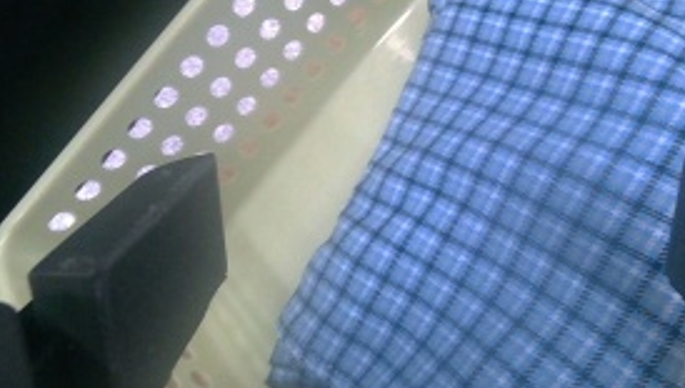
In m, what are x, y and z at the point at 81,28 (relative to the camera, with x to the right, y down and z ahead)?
(-0.403, -0.258, 0.866)

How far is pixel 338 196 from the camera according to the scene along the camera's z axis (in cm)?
23.6

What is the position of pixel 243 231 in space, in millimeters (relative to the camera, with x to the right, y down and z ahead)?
(-44, 17, 255)

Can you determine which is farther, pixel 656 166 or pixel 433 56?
pixel 433 56

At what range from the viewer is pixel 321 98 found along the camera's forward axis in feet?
0.821

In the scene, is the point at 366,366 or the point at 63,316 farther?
the point at 366,366

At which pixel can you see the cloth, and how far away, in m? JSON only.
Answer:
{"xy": [566, 216], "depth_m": 0.140}

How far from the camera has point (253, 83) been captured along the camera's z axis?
225mm

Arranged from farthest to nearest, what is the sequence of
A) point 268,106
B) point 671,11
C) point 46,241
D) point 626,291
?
point 268,106
point 46,241
point 671,11
point 626,291

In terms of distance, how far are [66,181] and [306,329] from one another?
0.101 metres

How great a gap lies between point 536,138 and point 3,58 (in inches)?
34.84

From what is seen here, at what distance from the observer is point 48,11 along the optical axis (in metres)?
0.824

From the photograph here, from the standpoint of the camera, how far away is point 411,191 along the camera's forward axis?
17.8 cm

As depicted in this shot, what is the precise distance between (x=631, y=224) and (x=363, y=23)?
15.2 cm

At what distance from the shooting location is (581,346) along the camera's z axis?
0.134 metres

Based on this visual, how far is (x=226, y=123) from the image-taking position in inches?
9.02

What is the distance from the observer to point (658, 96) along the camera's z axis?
133 millimetres

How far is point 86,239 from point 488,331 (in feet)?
0.368
